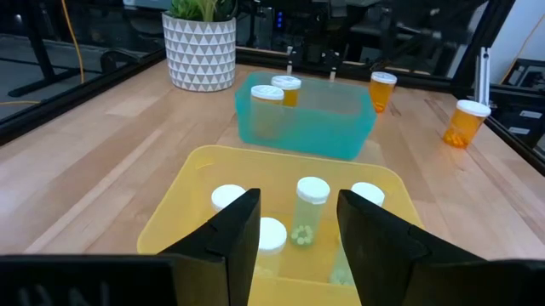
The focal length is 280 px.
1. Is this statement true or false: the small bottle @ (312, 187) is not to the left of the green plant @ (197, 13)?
True.
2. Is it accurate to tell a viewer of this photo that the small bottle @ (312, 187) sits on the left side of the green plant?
No.
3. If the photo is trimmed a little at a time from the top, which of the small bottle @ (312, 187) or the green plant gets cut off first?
The green plant.
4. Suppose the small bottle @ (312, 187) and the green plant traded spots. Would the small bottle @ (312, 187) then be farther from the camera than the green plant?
Yes.
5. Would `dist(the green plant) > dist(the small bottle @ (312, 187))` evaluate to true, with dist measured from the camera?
Yes.
